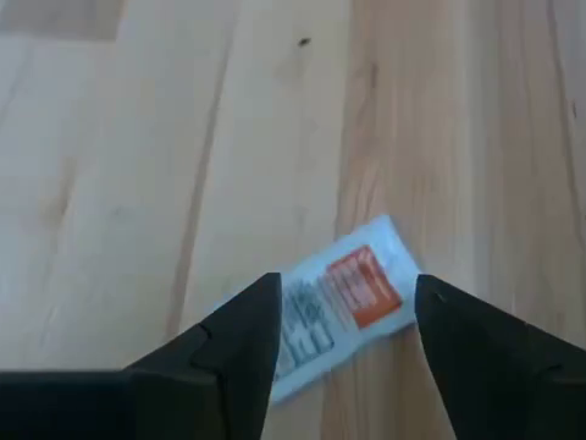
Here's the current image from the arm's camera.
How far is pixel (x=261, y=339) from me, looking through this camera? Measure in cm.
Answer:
I'd say 8.2 centimetres.
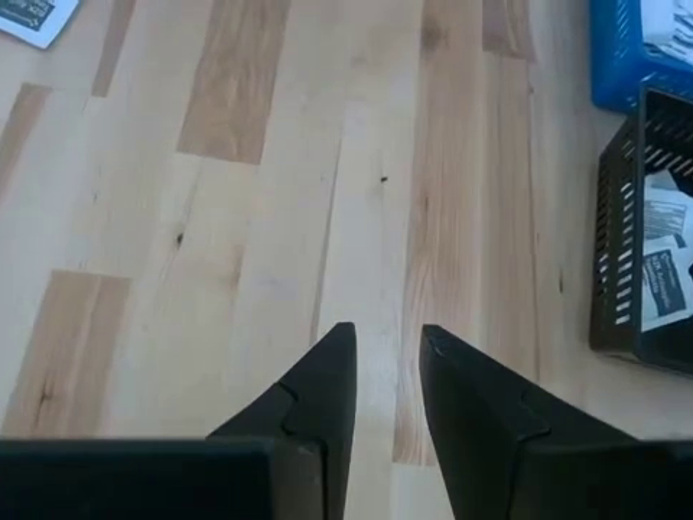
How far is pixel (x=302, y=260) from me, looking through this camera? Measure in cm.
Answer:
I'd say 24.5 centimetres.
